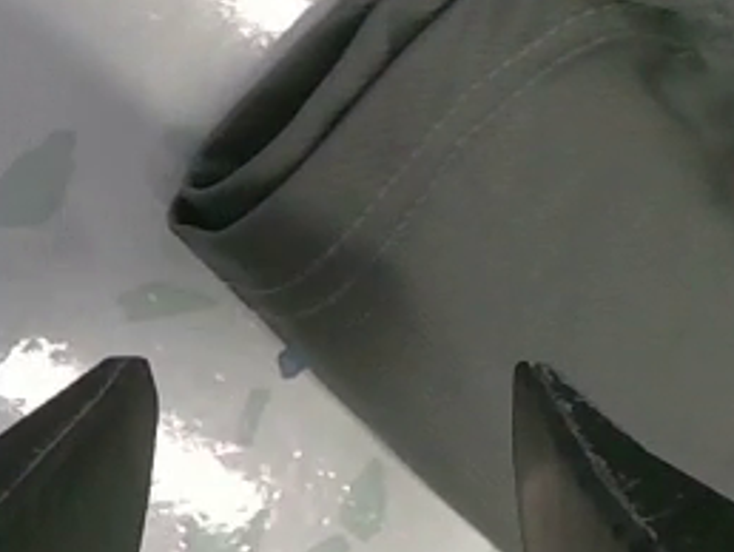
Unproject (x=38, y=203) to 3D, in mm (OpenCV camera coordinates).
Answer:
(-48, -11, 163)

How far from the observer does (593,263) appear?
0.665 ft

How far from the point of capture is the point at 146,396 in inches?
5.73

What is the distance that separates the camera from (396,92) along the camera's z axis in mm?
175

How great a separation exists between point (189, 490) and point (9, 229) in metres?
0.055

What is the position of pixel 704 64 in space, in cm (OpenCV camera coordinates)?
(5.9, -3.7, 19.0)

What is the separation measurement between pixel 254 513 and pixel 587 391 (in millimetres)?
67

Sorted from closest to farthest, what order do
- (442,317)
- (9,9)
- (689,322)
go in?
(9,9)
(442,317)
(689,322)

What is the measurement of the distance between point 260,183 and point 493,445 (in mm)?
72

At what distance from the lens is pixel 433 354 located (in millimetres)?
197

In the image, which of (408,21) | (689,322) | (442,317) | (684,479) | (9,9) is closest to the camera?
(684,479)

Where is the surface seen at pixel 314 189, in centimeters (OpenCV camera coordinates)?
(-0.8, -1.4, 17.7)

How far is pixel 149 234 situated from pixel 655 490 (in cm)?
9.6

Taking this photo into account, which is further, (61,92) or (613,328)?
(613,328)

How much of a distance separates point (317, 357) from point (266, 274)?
0.019 meters

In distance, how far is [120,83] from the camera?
0.161m

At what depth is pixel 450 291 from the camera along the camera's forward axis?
194 mm

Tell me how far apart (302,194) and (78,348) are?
4.2 cm

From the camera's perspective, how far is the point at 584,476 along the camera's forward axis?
0.102 m

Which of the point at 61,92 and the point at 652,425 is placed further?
the point at 652,425

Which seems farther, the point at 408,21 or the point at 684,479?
the point at 408,21

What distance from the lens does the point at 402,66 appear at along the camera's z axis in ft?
0.571

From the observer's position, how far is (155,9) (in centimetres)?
15.9
